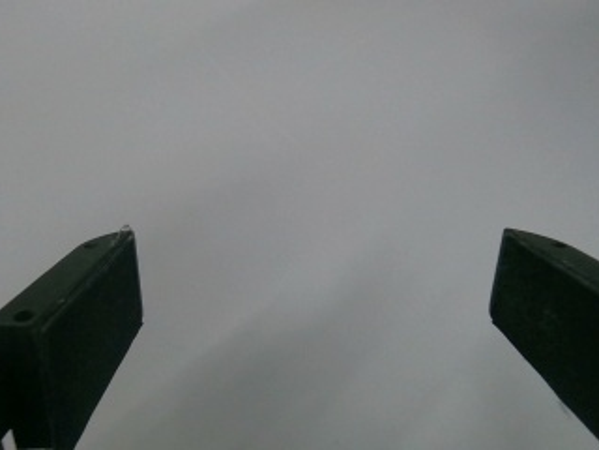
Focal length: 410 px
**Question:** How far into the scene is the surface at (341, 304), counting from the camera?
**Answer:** The depth is 145 millimetres.

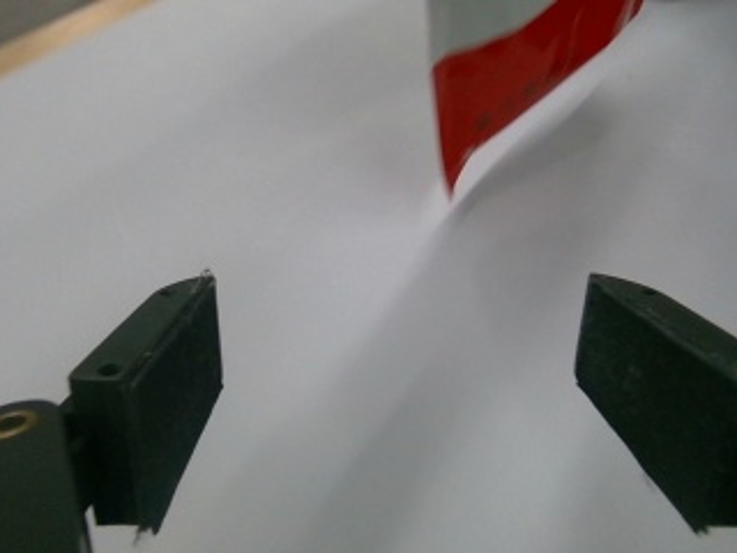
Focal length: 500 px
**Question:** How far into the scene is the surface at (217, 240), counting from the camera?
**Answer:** The depth is 232 millimetres.

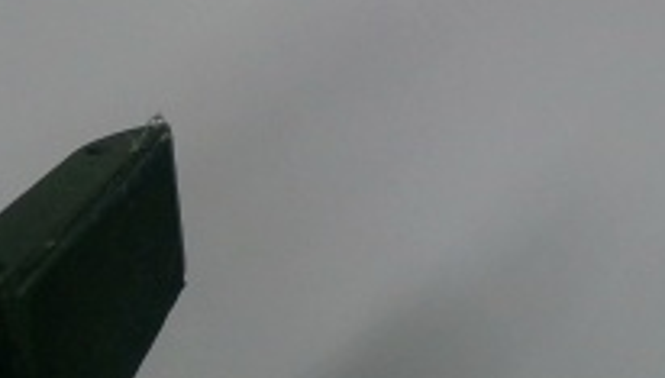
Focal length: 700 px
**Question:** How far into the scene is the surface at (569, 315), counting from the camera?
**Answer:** The depth is 146 millimetres.

